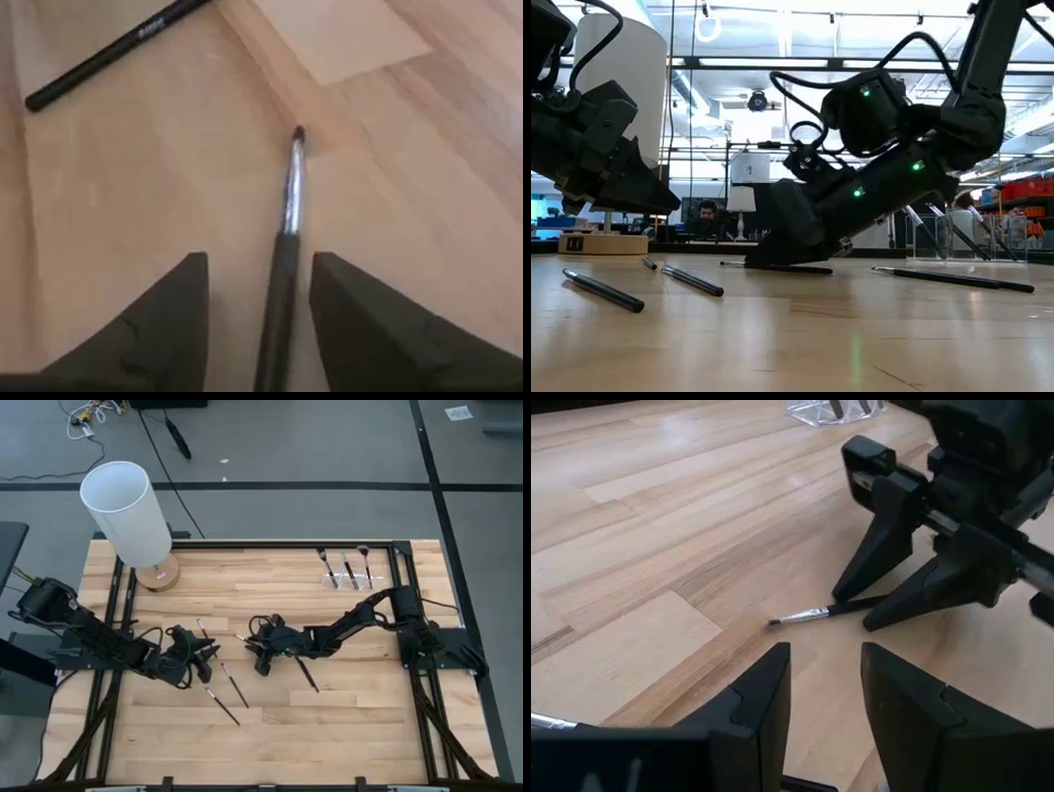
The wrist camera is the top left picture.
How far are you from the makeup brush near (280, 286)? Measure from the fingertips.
0.9 centimetres

